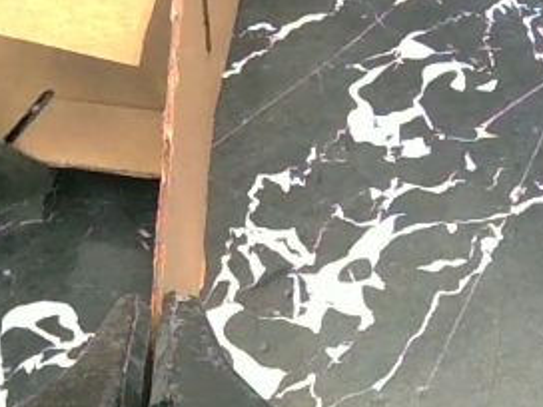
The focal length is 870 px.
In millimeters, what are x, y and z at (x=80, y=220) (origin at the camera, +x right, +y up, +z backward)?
(-53, -5, -237)

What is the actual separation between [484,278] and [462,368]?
0.025 m

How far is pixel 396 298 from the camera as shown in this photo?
8.98 inches

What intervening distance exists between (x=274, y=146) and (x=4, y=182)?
0.255 ft

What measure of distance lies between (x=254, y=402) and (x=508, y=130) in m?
0.176

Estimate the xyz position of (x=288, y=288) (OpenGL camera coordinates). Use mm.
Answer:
(4, -22, -229)

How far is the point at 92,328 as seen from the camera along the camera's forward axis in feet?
0.735

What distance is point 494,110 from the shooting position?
0.834 feet

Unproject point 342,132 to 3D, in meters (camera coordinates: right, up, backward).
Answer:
(0.020, 0.020, -0.251)

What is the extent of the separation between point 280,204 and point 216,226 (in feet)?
0.061

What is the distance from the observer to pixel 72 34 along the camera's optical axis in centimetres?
17.4

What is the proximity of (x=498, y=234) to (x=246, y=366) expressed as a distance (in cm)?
7.6

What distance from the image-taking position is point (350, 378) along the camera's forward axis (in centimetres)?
21.9

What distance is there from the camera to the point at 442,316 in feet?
0.743

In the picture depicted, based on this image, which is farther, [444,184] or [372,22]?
[372,22]

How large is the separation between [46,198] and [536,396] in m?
0.139

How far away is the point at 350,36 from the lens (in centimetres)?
26.6

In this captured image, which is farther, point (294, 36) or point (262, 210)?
point (294, 36)

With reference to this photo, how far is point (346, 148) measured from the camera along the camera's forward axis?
24.8cm

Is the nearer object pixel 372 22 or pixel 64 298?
pixel 64 298

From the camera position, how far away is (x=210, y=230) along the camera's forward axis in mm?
237
